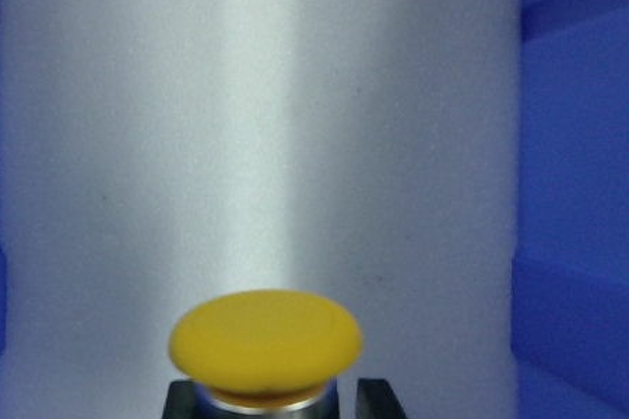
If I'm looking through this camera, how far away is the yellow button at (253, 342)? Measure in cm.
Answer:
Its depth is about 13.9 centimeters.
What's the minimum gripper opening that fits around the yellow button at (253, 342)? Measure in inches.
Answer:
That'd be about 1.7 inches.
